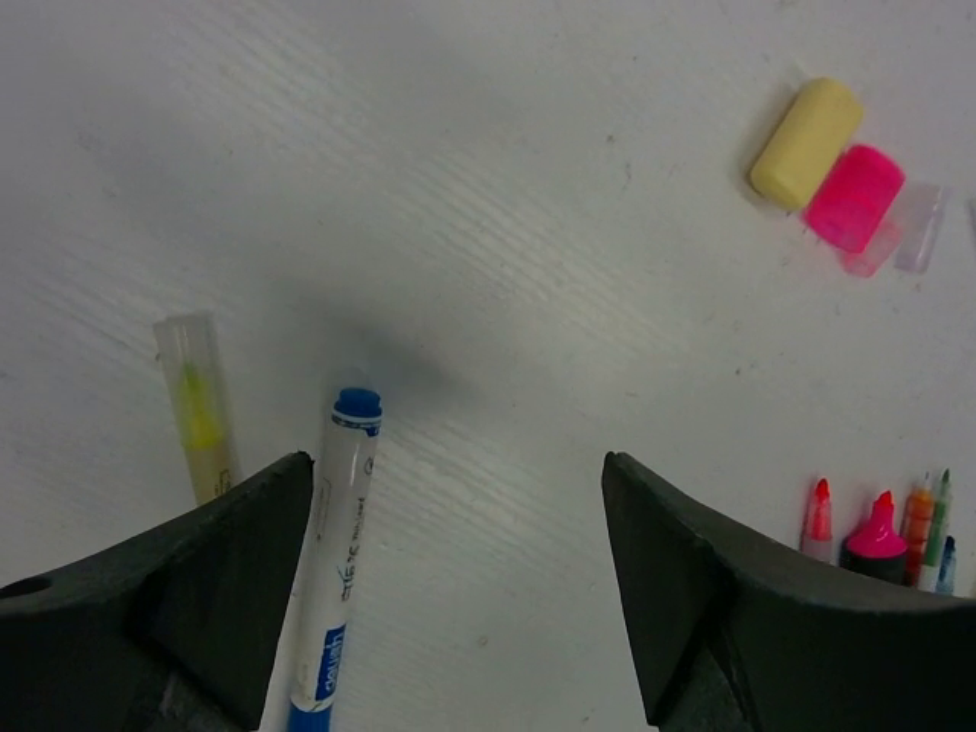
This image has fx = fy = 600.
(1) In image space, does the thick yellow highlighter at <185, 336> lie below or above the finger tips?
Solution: above
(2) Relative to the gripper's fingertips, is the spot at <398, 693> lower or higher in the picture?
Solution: lower
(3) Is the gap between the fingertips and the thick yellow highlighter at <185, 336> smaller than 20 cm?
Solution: yes
